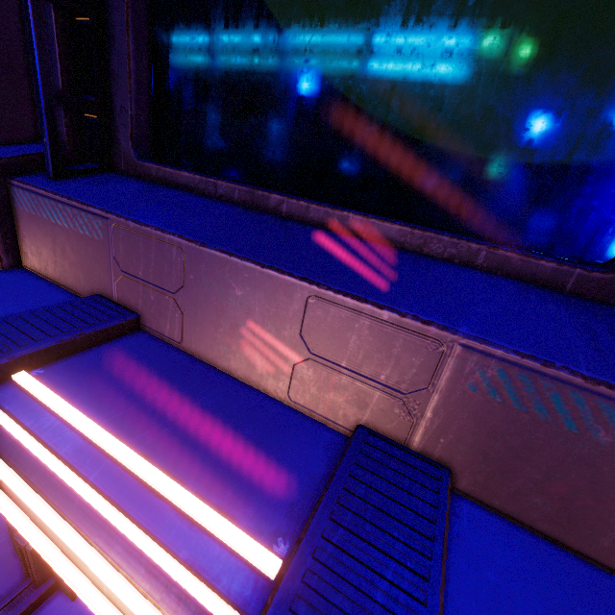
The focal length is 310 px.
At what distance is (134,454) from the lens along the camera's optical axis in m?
1.13

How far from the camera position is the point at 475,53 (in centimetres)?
140

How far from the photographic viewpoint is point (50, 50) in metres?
2.19

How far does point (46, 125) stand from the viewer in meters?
2.02

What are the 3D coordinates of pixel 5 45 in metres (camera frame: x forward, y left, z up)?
(2.20, 2.16, 1.87)

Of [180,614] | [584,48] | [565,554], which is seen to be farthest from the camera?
[584,48]

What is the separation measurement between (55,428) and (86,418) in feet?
0.36

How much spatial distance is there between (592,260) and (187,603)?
6.64ft

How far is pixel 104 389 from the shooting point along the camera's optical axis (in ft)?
4.65

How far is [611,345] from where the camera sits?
108cm

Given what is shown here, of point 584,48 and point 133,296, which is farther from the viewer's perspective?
point 133,296

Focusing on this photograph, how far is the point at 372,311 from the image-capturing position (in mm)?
1208

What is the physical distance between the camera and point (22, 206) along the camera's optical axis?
2154 millimetres

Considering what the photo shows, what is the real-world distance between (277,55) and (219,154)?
691mm

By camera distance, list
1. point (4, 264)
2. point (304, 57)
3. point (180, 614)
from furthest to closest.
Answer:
point (4, 264)
point (304, 57)
point (180, 614)

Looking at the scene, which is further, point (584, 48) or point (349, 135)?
point (349, 135)

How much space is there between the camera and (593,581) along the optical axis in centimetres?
104

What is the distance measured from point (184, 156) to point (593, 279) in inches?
100

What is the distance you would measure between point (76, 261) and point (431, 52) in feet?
7.84

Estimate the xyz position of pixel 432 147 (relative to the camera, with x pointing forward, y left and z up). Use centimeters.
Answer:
(157, -64, 82)

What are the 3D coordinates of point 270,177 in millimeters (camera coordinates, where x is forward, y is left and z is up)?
(2021, 243, 856)

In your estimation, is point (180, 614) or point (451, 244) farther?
point (451, 244)

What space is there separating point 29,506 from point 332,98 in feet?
7.42
